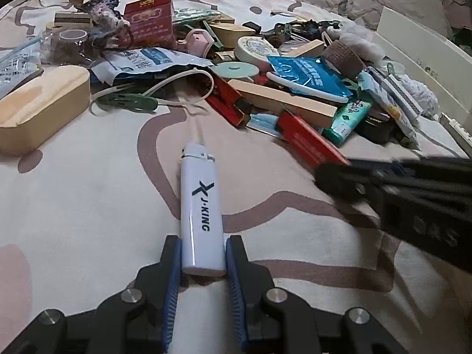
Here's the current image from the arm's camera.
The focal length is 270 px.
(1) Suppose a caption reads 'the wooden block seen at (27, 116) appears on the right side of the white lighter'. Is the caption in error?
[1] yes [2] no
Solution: [1] yes
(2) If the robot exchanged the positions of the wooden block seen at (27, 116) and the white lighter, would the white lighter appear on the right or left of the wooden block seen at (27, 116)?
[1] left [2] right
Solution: [1] left
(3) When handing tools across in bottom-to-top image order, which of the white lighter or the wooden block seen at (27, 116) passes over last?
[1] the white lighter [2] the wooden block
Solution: [2] the wooden block
